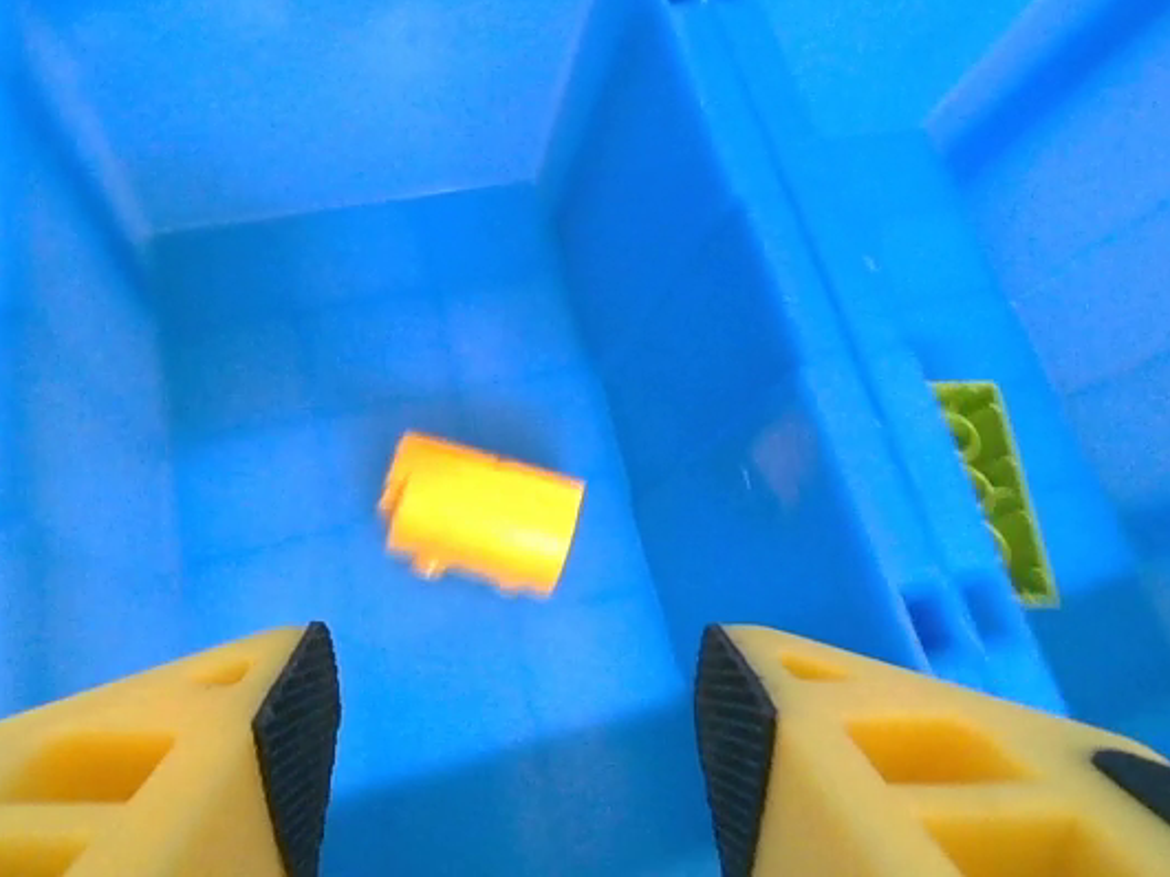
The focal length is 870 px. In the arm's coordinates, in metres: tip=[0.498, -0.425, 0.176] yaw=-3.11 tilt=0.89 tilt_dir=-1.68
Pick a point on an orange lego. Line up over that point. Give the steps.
Orange lego: pixel (481, 514)
Going straight down, the gripper lands at: (423, 714)
Error right in the image ~ 0.010 m
Error up in the image ~ 0.046 m
Image right, in the arm's axes = (cos(yaw), sin(yaw)) = (cos(-3.11), sin(-3.11)) = (-1.000, -0.032)
Image up, in the arm's axes = (-sin(yaw), cos(yaw)) = (0.032, -1.000)
Move = error right * image right + error up * image up = 0.010 * (-1.000, -0.032) + 0.046 * (0.032, -1.000) = (-0.009, -0.046) m
New position = tip + move = (0.498, -0.425) + (-0.009, -0.046) = (0.489, -0.471) m
Distance to move = sqrt((-0.009)**2 + (-0.046)**2) = 0.047 m
Lined up before the move (within 0.02 m)? 0.047 >= 0.02, so no
